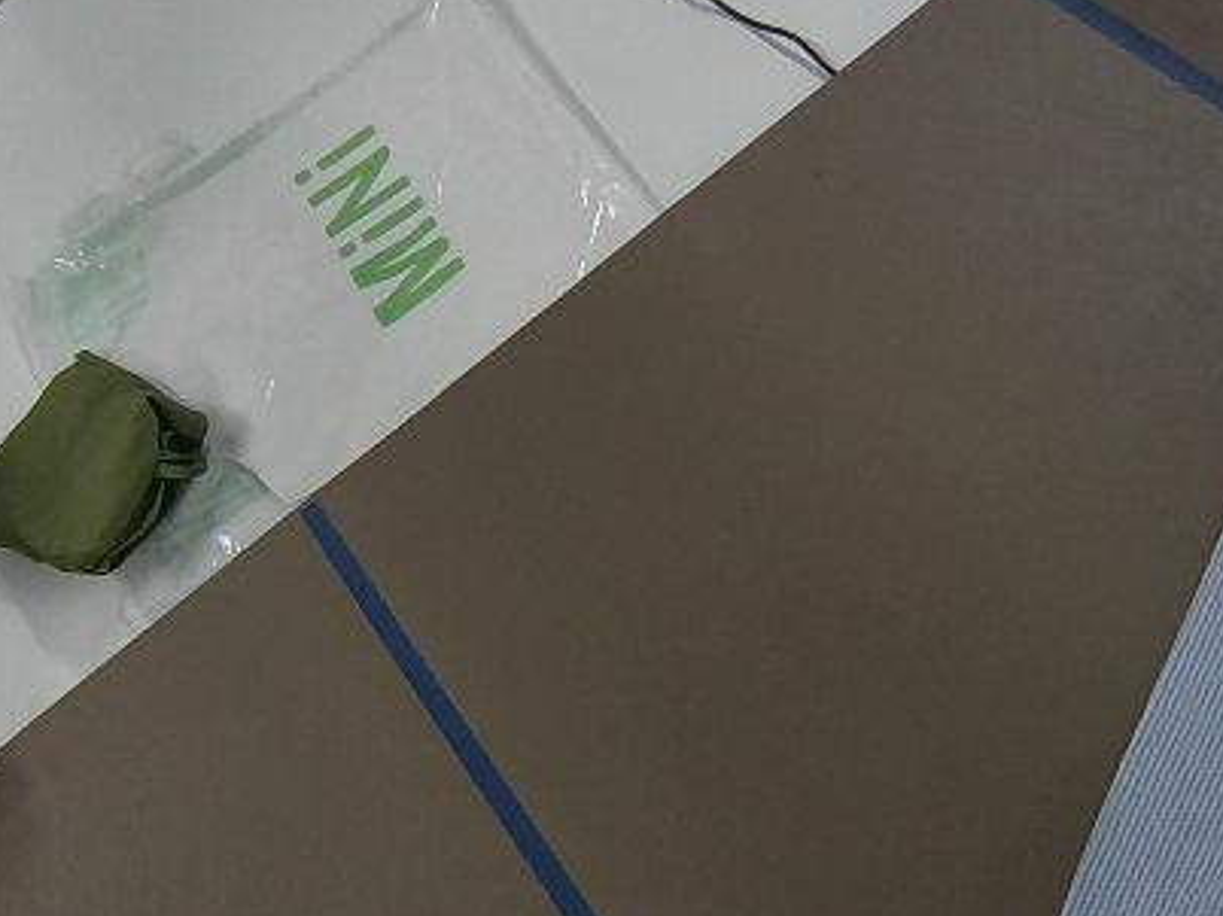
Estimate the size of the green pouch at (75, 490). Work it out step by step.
Physical size ≈ 11.5 cm
Edges: (23, 556), (156, 390)
Apparent size = √((156 − 23)² + (556 − 390)²) = 213 px
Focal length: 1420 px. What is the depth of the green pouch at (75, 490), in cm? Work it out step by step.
Depth = focal length × physical size ÷ apparent size = 1420 × 11.5 ÷ 213 = 76.7 cm
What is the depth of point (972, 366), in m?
0.556
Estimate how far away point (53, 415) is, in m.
0.802
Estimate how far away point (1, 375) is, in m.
0.888
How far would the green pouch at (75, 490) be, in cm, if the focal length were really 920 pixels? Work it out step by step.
Depth = focal length × physical size ÷ apparent size = 920 × 11.5 ÷ 213 = 49.7 cm
